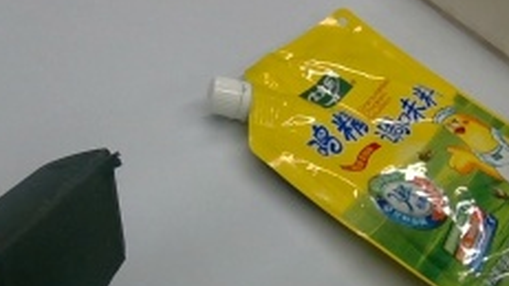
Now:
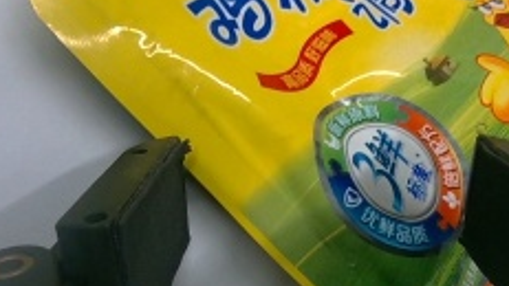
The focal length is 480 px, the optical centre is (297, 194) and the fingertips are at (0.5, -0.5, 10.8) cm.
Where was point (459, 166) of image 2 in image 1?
[441, 194]
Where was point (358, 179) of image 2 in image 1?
[390, 202]
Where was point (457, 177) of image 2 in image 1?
[440, 199]
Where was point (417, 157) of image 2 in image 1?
[419, 193]
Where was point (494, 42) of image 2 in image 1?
[455, 140]
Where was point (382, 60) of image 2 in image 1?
[397, 155]
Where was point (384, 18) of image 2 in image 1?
[396, 138]
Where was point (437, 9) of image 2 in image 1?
[423, 130]
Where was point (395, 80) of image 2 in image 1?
[404, 162]
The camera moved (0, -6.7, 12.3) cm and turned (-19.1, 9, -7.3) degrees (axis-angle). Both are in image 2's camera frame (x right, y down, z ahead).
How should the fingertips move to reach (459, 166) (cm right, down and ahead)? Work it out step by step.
In image 1: (441, 194)
Lens distortion: small
Corrected for the turn = (441, 194) rotated by (19.1, -9, 7.3) degrees = (376, 45)
Disparity in y = 45 − 166 = -121 px
Pixels from centre = 45 − 194 = -149 px
Depth = (focal length × move down − pixels from centre × move ahead) ÷ disparity = (480 × (-6.7) − (-149) × 12.3) ÷ (-121) = (-3216 − (-1832.7)) ÷ (-121) = -1383.3 ÷ (-121) = 11.4 cm
Right of the camera = (x − centre x) × depth ÷ focal length = (459 − 297) × 11.4 ÷ 480 = 3.8 cm
Down from the camera = (y − centre y) × depth ÷ focal length = (166 − 194) × 11.4 ÷ 480 = -0.7 cm
Offset = (right, down, depth) − fingertips = (3.8, -0.7, 11.4) − (0.5, -0.5, 10.8) = (3.3, -0.2, 0.6) cm
If I closed now, would that point be between the fingertips? maybe
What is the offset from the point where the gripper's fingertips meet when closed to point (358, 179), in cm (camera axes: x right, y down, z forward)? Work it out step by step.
In image 1: (390, 202)
Lens distortion: small
Corrected for the turn = (390, 202) rotated by (19.1, -9, 7.3) degrees = (324, 46)
Disparity in y = 46 − 179 = -133 px
Pixels from centre = 46 − 194 = -148 px
Depth = (focal length × move down − pixels from centre × move ahead) ÷ disparity = (480 × (-6.7) − (-148) × 12.3) ÷ (-133) = (-3216 − (-1820.4)) ÷ (-133) = -1395.6 ÷ (-133) = 10.5 cm
Right of the camera = (x − centre x) × depth ÷ focal length = (358 − 297) × 10.5 ÷ 480 = 1.3 cm
Down from the camera = (y − centre y) × depth ÷ focal length = (179 − 194) × 10.5 ÷ 480 = -0.3 cm
Offset = (right, down, depth) − fingertips = (1.3, -0.3, 10.5) − (0.5, -0.5, 10.8) = (0.8, 0.2, -0.3) cm
If I closed now, would that point be between the fingertips? yes
